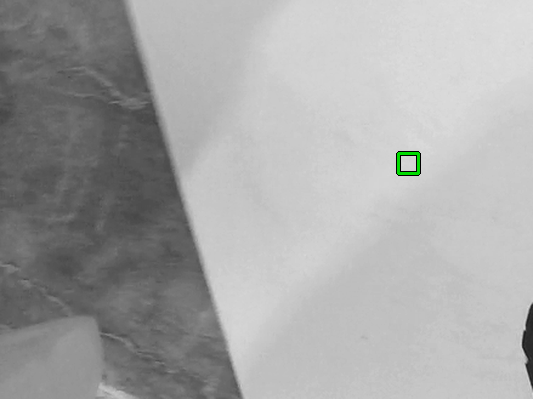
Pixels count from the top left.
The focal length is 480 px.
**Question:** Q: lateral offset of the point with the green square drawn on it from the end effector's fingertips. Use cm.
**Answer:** Just about 3.3 centimetres to the right.

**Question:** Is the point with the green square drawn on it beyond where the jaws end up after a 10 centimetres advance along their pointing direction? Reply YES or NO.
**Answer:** NO

